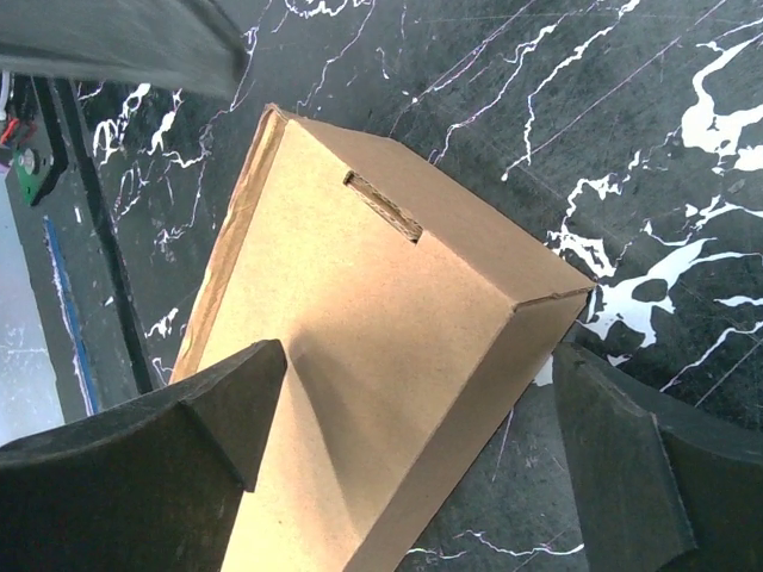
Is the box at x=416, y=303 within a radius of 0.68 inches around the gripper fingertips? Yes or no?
no

